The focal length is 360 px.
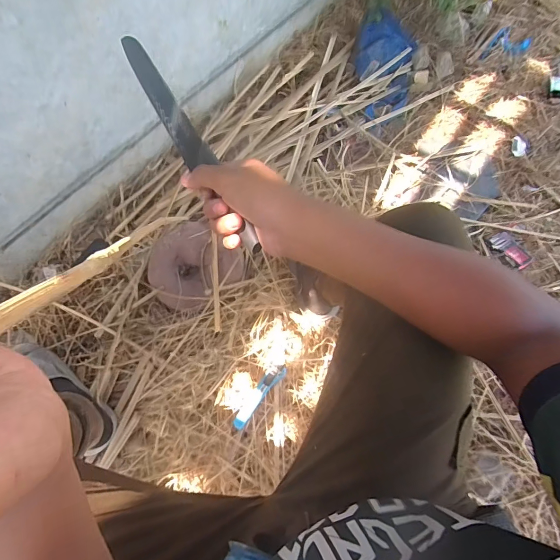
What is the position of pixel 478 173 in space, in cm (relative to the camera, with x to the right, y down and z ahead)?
(54.5, -29.2, 98.8)

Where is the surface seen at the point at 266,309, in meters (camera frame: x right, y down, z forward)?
(-0.029, 0.063, 0.784)

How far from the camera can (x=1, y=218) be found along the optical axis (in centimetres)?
75.9

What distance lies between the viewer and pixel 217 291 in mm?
767

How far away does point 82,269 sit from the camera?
10.98 inches

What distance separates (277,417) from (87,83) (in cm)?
78.1

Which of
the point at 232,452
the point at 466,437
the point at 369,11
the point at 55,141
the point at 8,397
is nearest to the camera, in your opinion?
the point at 8,397

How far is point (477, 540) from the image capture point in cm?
23.9

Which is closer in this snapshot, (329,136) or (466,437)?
(466,437)

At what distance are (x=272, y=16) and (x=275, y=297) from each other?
85.0 cm

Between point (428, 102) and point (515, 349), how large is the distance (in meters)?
1.035

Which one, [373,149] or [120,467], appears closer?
[120,467]

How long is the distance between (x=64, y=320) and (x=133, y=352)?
19.8cm

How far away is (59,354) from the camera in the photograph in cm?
80.2

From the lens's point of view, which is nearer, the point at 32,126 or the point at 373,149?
the point at 32,126

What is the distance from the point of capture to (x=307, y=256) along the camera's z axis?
321 mm

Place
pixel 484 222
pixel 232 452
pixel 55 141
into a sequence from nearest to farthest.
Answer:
pixel 232 452
pixel 55 141
pixel 484 222

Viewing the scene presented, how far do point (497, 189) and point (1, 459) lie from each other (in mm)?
1108

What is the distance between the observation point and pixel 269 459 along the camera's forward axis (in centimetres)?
68.2

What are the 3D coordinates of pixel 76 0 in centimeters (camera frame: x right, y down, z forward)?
(-36.1, -49.7, 64.1)

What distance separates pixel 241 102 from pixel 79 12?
19.27 inches

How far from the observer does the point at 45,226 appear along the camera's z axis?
2.822ft

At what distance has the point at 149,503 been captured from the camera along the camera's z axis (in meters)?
0.358
